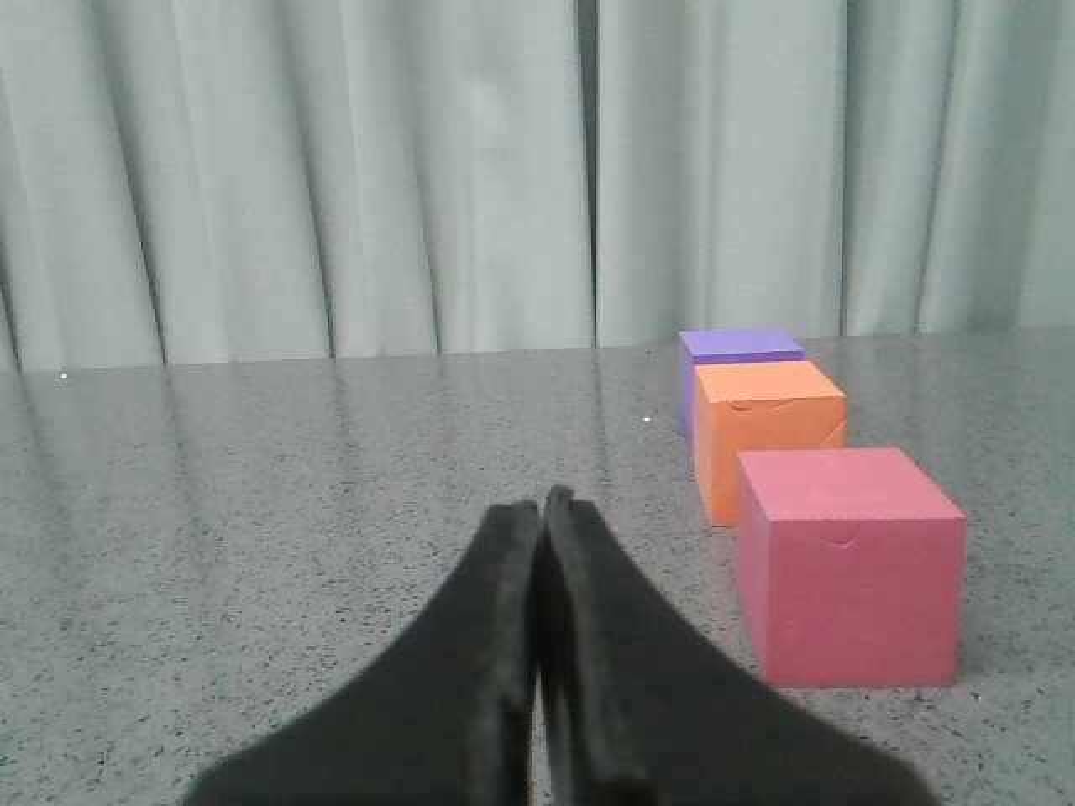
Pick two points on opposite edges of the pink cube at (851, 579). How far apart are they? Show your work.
True size ≈ 8.2 cm
Opposite edges: (851, 449), (851, 684)
Size in pixels = 684 − 449 = 235 px
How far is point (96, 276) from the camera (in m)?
0.730
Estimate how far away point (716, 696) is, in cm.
6.9
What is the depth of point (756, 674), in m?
0.280
